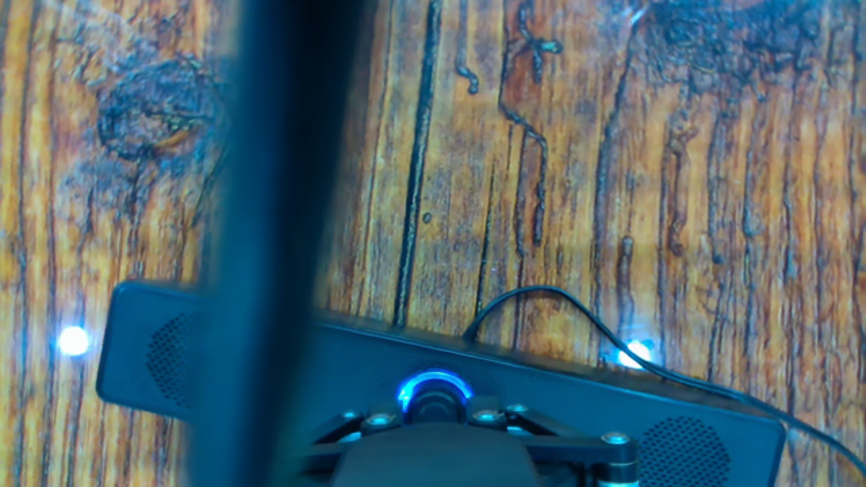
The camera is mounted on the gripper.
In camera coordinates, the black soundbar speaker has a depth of 28.2 centimeters.
